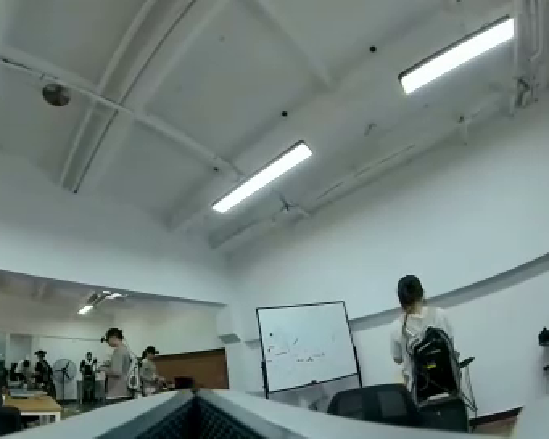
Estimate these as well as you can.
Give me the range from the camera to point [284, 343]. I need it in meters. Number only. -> 2.358
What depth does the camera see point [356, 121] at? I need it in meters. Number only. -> 2.768
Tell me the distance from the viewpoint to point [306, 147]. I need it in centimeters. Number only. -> 221.3
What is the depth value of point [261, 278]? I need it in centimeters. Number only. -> 372.6
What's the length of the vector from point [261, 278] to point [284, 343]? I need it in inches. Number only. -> 57.1
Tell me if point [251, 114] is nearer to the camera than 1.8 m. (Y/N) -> N
